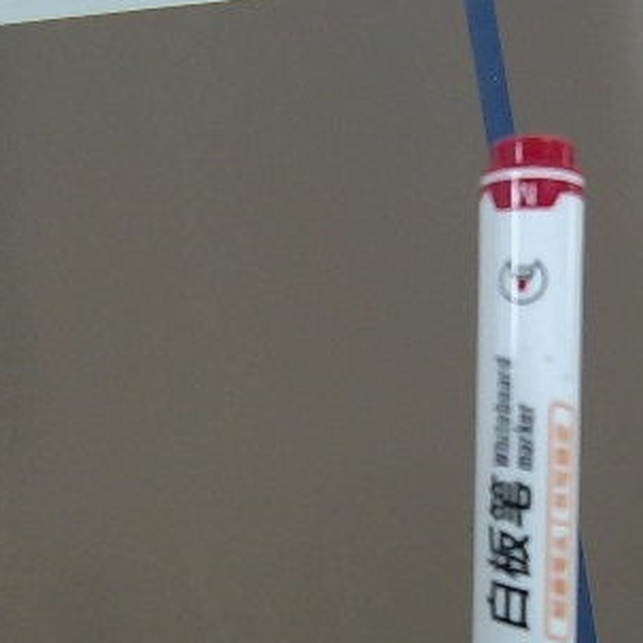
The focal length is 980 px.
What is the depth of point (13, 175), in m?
0.326
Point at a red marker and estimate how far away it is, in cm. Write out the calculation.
Location: (533, 183)
Endpoints: (476, 524), (576, 526)
Apparent span = sqrt((576 - 476)^2 + (526 - 524)^2) = 100 px
True span: about 1.2 cm
Distance from the camera = focal length * true span / apparent span = 980 * 1.2 / 100 = 11.8 cm
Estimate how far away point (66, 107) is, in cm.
32.8
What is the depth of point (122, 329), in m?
0.325
